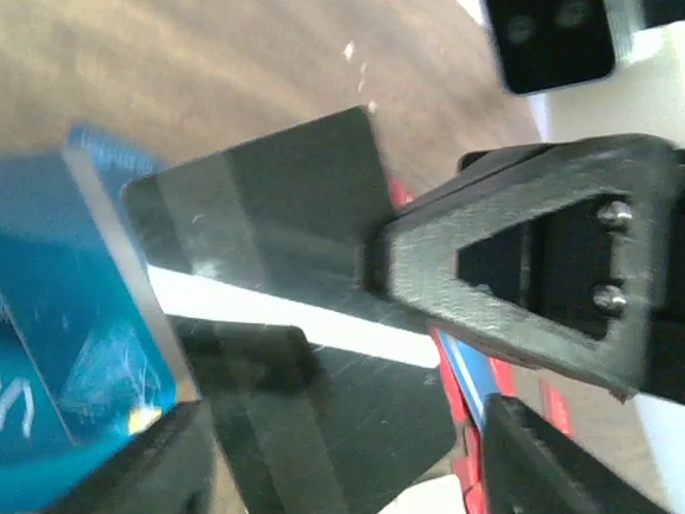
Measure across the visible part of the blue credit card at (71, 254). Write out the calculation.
Physical size ≈ 8.4 cm
Opposite edges: (32, 155), (133, 407)
Size in pixels = √((133 - 32)² + (407 - 155)²) = 271 px
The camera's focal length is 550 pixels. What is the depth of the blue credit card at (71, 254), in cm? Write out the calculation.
Distance from the camera = focal length × physical size / size in pixels = 550 × 8.4 / 271 = 17.0 cm
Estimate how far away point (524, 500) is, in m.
0.069
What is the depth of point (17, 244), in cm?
15.5
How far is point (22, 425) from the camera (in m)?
0.138
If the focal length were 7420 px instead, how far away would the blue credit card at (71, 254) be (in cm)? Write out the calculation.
Distance from the camera = focal length × physical size / size in pixels = 7420 × 8.4 / 271 = 230.0 cm
